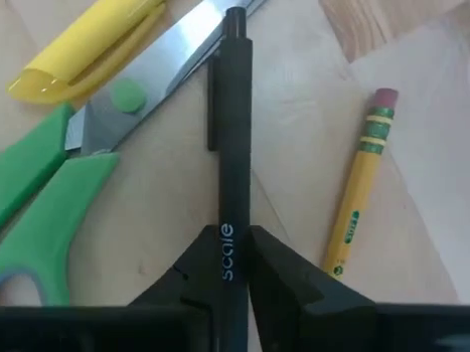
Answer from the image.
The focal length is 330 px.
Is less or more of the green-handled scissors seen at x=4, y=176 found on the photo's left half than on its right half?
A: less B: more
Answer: B: more
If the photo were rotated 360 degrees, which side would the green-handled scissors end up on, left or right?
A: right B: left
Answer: B: left
